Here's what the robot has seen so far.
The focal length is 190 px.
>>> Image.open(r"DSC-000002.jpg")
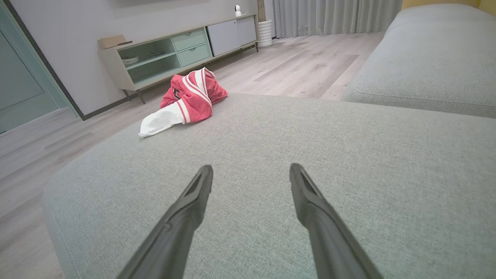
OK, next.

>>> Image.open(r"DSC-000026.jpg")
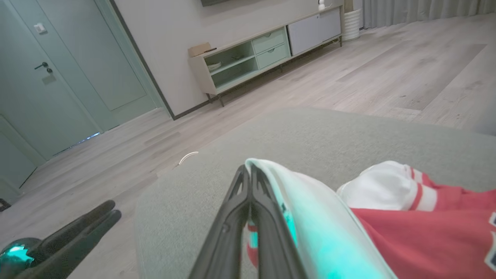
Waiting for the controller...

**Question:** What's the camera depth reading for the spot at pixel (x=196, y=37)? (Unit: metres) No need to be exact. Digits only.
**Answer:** 1.9

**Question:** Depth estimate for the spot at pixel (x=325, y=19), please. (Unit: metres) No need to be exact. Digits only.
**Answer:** 2.2

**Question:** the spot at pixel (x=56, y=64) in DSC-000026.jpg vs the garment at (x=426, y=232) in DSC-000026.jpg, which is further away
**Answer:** spot at pixel (x=56, y=64) in DSC-000026.jpg

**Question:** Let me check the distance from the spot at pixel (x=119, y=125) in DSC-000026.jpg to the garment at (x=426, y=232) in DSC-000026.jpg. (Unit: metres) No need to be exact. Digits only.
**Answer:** 3.2

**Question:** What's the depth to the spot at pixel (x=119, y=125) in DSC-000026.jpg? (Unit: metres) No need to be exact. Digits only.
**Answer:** 2.6

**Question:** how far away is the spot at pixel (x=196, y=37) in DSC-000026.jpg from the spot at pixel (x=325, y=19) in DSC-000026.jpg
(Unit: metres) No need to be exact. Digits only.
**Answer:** 1.5

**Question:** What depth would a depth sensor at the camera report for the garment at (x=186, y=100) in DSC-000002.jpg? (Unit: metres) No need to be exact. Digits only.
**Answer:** 0.4

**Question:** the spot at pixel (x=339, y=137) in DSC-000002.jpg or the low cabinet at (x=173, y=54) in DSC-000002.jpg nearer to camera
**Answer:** spot at pixel (x=339, y=137) in DSC-000002.jpg

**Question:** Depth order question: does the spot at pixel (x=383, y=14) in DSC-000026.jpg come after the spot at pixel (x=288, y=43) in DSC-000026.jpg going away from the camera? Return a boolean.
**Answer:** True

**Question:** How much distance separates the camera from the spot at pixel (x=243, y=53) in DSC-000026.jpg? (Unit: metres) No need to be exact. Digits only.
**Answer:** 2.0

